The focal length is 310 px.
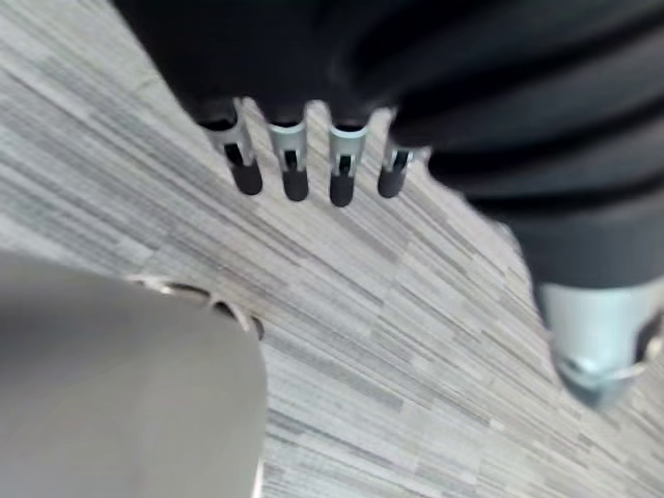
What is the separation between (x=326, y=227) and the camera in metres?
0.650

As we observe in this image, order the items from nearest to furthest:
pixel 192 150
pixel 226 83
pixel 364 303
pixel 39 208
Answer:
pixel 226 83
pixel 39 208
pixel 192 150
pixel 364 303

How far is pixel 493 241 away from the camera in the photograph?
90.4 cm

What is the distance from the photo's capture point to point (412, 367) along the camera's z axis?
0.701 meters

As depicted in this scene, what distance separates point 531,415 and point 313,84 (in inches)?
42.74

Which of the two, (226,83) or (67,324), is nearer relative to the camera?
(226,83)

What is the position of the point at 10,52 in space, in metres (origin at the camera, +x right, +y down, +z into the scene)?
(-0.496, -0.312, 0.458)

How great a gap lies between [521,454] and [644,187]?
101.9 centimetres

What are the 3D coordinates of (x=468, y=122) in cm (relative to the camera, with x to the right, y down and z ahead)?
(2.5, -2.6, 6.1)

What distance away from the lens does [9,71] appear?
0.455 meters

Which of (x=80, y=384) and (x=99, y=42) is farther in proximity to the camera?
(x=99, y=42)

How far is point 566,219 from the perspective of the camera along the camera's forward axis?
7.5 cm

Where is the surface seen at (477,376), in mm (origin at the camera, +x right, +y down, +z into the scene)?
(348, 296, 796)

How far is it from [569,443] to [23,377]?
1269mm

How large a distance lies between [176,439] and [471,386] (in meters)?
0.779

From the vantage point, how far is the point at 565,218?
0.075 metres

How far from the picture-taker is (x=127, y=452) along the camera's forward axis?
13.6 centimetres

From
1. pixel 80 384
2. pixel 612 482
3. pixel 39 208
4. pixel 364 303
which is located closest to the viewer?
pixel 80 384

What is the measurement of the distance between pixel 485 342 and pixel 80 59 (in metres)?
1.017

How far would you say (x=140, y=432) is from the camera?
0.470 ft

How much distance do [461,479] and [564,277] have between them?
80.7 centimetres

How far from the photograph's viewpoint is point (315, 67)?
60 mm

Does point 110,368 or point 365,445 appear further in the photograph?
point 365,445
